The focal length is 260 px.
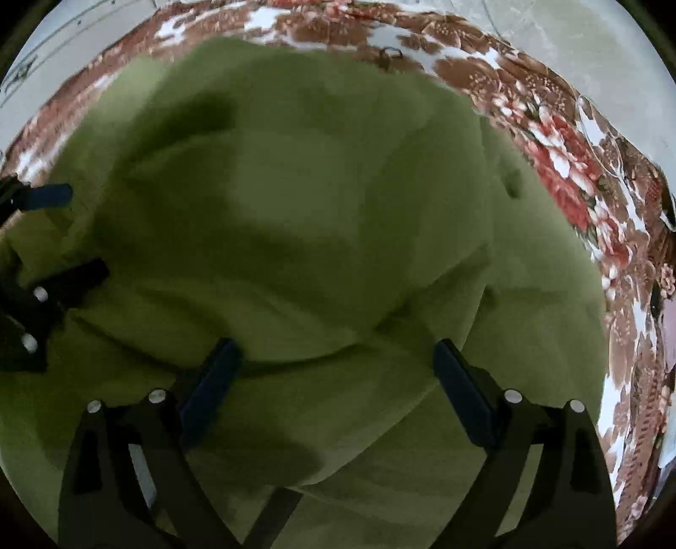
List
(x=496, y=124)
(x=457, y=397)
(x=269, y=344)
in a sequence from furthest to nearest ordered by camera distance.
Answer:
(x=496, y=124), (x=269, y=344), (x=457, y=397)

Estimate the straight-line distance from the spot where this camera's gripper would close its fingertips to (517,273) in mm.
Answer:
145

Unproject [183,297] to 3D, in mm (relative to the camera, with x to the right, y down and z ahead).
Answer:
(-72, 11, 107)

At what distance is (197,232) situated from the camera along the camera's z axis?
0.386ft

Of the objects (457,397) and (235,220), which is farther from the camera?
(235,220)

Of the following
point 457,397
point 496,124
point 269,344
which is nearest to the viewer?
point 457,397

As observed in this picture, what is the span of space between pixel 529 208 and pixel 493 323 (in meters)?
0.125

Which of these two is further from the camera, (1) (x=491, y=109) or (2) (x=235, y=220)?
(1) (x=491, y=109)

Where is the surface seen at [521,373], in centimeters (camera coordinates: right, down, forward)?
(12.4, 6.8, 13.3)

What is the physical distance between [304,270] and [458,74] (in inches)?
16.94

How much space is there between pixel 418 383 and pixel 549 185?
31.2 cm

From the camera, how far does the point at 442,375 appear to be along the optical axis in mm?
102

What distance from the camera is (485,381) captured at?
79 mm

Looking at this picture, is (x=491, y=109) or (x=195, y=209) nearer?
(x=195, y=209)

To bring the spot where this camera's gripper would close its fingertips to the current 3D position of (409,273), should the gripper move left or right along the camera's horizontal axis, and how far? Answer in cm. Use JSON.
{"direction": "right", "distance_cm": 3.4}

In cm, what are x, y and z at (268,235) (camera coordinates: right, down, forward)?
(-3.2, -1.8, 11.9)

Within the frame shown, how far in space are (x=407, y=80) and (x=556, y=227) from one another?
0.666ft

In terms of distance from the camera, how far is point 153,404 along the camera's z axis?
60 millimetres

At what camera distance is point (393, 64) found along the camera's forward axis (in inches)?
11.63

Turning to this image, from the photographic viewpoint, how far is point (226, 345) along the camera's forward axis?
0.099 m

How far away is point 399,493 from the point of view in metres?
0.101

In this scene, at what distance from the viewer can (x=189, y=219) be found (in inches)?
4.63

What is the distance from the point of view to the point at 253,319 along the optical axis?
0.362 feet

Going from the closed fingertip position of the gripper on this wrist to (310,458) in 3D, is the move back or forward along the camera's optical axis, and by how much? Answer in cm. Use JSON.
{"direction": "back", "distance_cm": 3.5}

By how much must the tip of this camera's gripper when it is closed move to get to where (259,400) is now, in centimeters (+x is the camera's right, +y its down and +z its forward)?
(-3.5, 2.0, -2.8)

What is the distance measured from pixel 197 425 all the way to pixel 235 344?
4.2cm

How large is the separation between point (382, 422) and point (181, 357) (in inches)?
3.86
